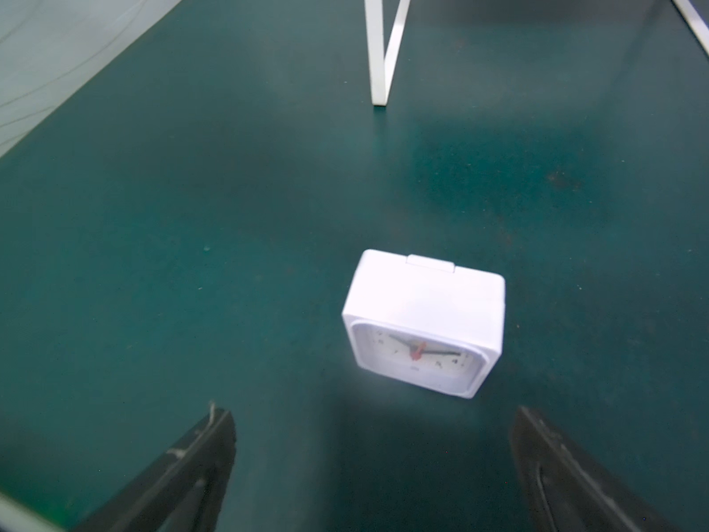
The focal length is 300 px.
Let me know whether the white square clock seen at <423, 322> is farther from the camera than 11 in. no
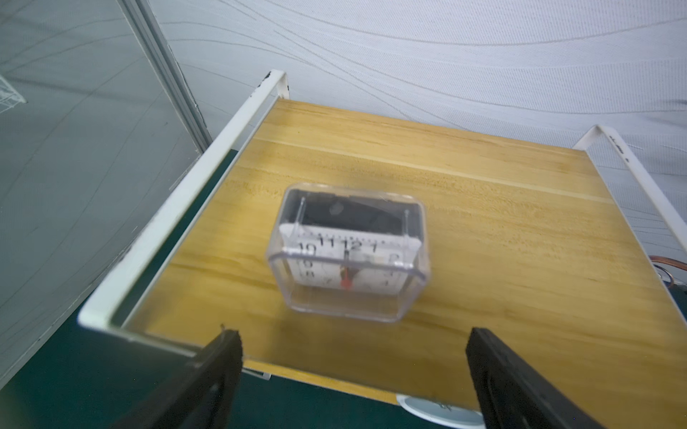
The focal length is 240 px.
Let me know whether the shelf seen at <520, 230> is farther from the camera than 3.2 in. yes
